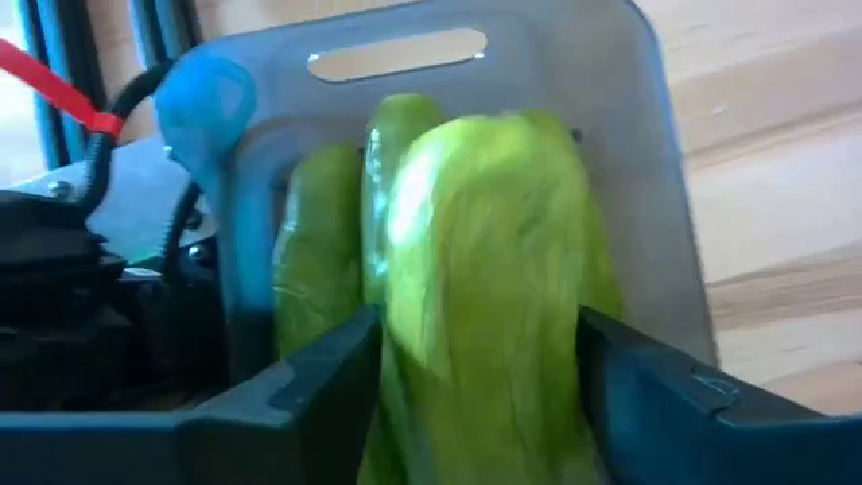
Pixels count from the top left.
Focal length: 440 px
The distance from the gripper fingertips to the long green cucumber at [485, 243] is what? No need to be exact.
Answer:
3 centimetres
